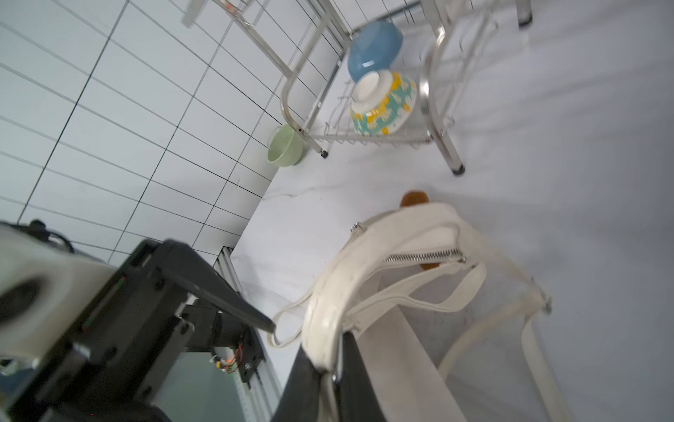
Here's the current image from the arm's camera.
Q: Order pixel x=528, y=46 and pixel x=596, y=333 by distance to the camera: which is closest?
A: pixel x=596, y=333
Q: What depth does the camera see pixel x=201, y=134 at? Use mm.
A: 631
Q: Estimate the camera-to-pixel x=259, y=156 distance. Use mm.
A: 736
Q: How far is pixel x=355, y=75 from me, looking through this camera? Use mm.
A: 467
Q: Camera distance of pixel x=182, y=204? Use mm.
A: 663
